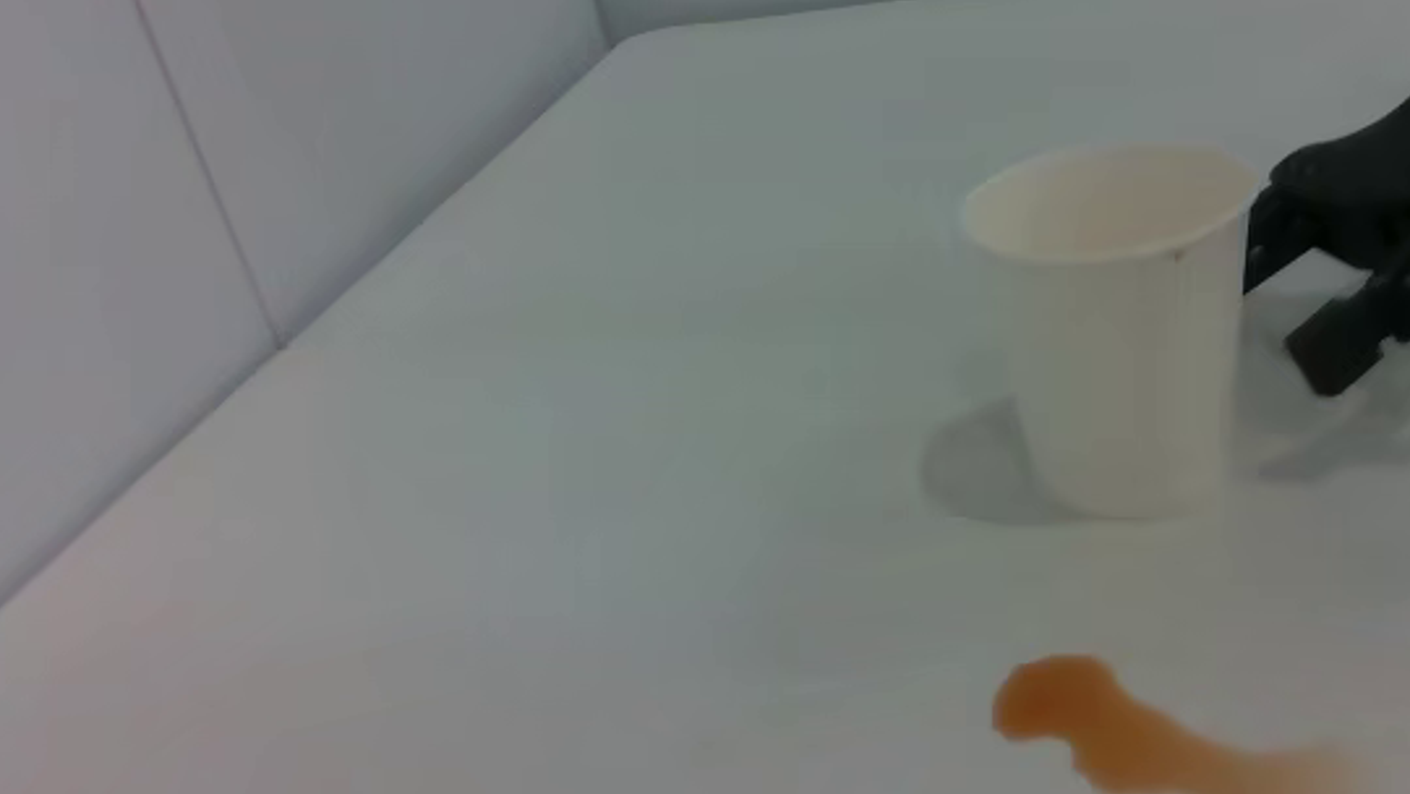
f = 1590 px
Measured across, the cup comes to 5.7 cm.
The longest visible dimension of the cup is 9.6 cm.
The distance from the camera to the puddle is 33.1 cm.
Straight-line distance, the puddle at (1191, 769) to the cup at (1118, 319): 10.4 cm.
